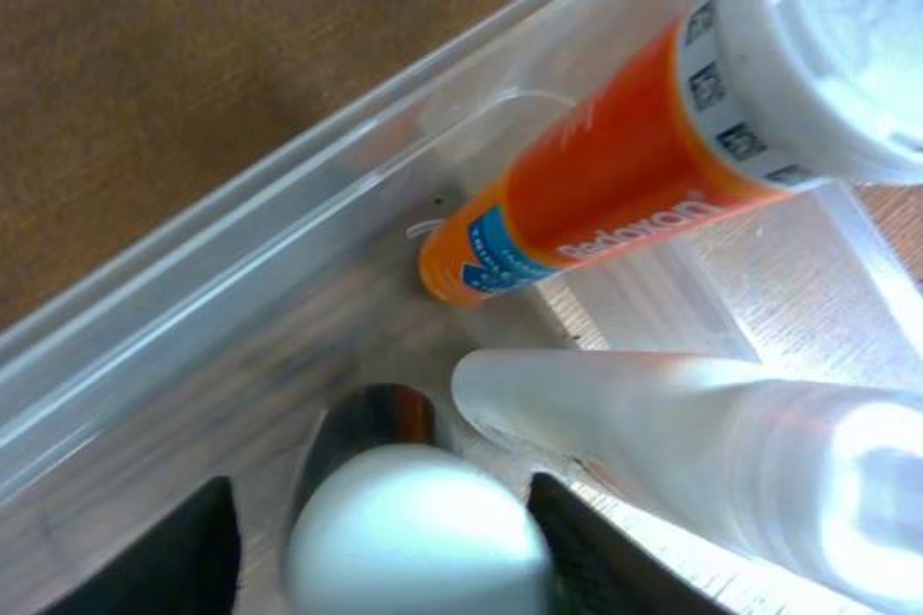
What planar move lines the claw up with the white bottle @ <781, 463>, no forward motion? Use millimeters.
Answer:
Right 58 millimetres / up 17 millimetres.
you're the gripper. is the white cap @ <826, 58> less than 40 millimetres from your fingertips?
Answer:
No.
